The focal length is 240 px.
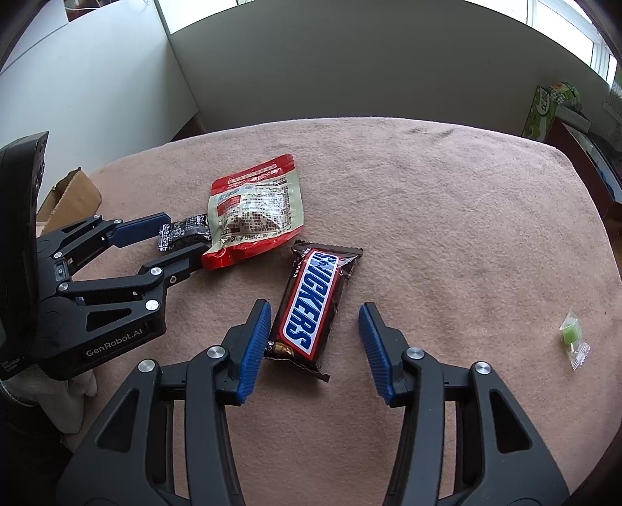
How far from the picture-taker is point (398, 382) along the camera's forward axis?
65 millimetres

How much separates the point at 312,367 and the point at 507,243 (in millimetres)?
152

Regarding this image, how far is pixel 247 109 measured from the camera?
0.667 metres

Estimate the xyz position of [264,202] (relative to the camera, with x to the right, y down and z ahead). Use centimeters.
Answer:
(-3.4, -3.1, 16.7)

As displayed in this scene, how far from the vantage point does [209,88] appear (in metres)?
0.599

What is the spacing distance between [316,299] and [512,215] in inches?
6.44

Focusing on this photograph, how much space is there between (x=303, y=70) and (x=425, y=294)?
26.09 inches

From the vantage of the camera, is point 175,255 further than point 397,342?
Yes

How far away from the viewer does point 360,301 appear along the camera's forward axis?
0.128 metres

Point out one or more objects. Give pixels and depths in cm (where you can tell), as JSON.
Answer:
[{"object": "Snickers", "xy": [311, 302], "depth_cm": 11.5}, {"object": "cloth", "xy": [447, 214], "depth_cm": 14.8}, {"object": "cardboard box", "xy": [72, 195]}, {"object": "tiny green sweet", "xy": [572, 337]}]

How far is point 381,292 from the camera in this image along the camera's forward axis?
12.9 centimetres

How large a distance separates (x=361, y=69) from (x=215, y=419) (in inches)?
27.97

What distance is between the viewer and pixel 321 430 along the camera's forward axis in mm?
92

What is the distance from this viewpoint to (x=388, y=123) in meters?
0.215

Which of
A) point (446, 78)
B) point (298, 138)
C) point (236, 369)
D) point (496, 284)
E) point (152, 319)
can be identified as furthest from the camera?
point (446, 78)

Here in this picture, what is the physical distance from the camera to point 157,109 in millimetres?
500

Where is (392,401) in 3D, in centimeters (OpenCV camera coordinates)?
(2.5, 4.9, 6.1)

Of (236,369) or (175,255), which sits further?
(175,255)
